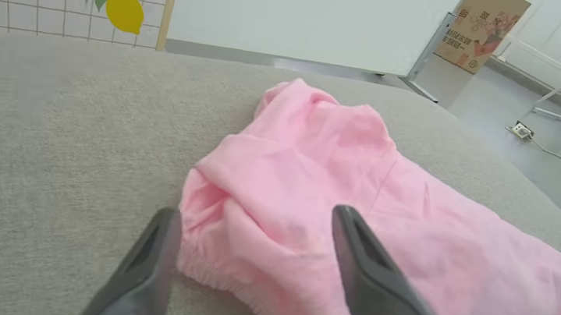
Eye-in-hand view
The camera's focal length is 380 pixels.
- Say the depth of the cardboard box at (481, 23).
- approx. 2.656 m
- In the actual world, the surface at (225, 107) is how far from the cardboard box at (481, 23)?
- approx. 2.813 m
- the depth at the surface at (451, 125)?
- approx. 0.561 m
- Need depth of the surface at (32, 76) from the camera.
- approx. 0.247 m
